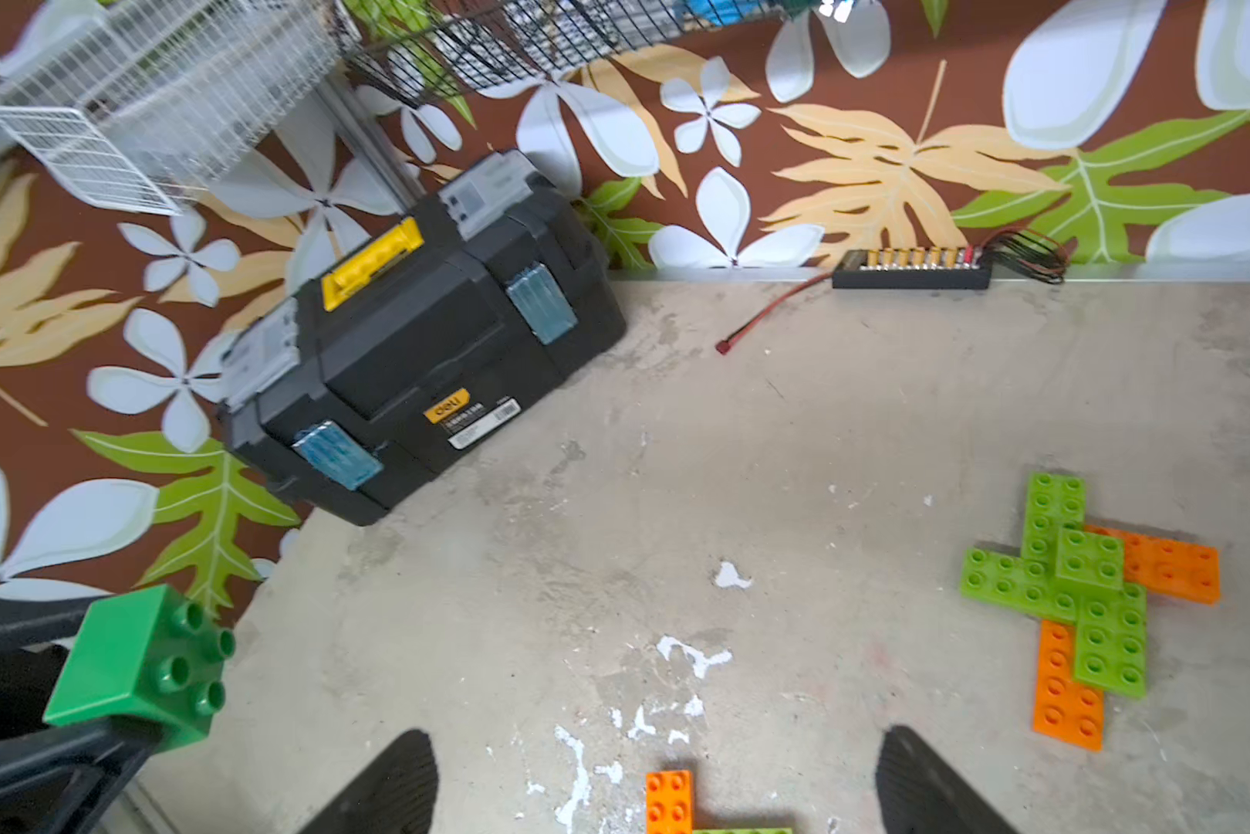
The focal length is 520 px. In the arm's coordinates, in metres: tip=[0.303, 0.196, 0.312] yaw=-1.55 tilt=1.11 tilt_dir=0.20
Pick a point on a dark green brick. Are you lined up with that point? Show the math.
Dark green brick: at (142, 666)
Spot straight below the gripper: (819, 831)
Offset right in the picture ≈ -0.136 m
Offset up in the picture ≈ 0.023 m
Picture right, in the arm's axes = (cos(yaw), sin(yaw)) = (cos(-1.55), sin(-1.55)) = (0.021, -1.000)
Picture up, in the arm's axes = (-sin(yaw), cos(yaw)) = (1.000, 0.021)
Move = offset right × picture right + offset up × picture up = -0.136 × (0.021, -1.000) + 0.023 × (1.000, 0.021) = (0.020, 0.136) m
New position = tip + move = (0.303, 0.196) + (0.020, 0.136) = (0.323, 0.332) m
Length of the move = √(0.020² + 0.136²) = 0.137 m
Lined up (within 0.02 m)? 0.137 ≥ 0.02, so no
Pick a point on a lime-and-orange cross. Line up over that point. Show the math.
Lime-and-orange cross: at (1087, 561)
Spot straight below the gripper: (819, 831)
Offset right in the picture ≈ 0.185 m
Offset up in the picture ≈ 0.125 m
Picture right, in the arm's axes = (cos(yaw), sin(yaw)) = (cos(-1.55), sin(-1.55)) = (0.021, -1.000)
Picture up, in the arm's axes = (-sin(yaw), cos(yaw)) = (1.000, 0.021)
Move = offset right × picture right + offset up × picture up = 0.185 × (0.021, -1.000) + 0.125 × (1.000, 0.021) = (0.129, -0.182) m
New position = tip + move = (0.303, 0.196) + (0.129, -0.182) = (0.432, 0.014) m
Length of the move = √(0.129² + (-0.182)²) = 0.223 m
Already lined up (within 0.02 m)? 0.223 ≥ 0.02, so no
